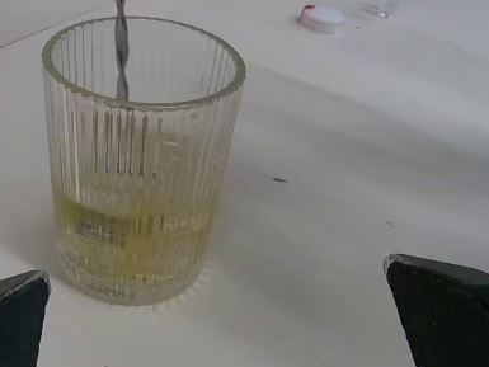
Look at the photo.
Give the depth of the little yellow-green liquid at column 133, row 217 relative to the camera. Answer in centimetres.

17.9 cm

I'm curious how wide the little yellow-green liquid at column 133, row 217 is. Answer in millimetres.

60 mm

